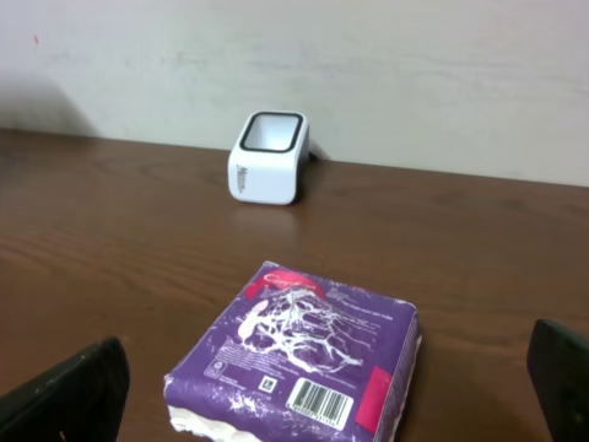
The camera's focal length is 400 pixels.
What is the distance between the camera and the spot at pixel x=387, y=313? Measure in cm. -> 25.7 centimeters
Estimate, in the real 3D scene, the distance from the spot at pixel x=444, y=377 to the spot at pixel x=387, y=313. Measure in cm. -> 7.2 centimeters
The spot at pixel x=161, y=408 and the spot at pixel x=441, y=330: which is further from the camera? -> The spot at pixel x=441, y=330
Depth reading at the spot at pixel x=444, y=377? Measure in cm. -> 27.6 centimeters
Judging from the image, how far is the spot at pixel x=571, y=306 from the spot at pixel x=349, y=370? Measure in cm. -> 23.3 centimeters
